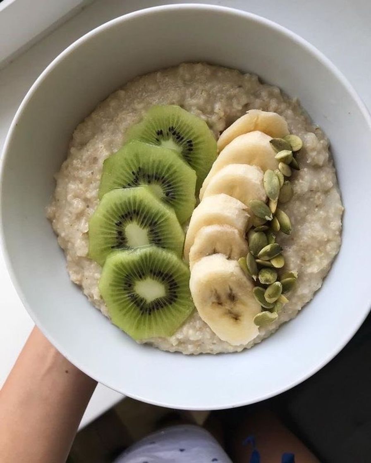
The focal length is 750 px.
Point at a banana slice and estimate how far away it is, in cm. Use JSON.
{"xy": [224, 298], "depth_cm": 35.1}
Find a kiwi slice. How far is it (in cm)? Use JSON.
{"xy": [132, 223], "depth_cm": 36.6}
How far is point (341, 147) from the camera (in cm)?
35.8
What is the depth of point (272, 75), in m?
0.367
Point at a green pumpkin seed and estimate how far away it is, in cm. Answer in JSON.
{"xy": [271, 184], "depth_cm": 34.8}
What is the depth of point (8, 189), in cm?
35.1
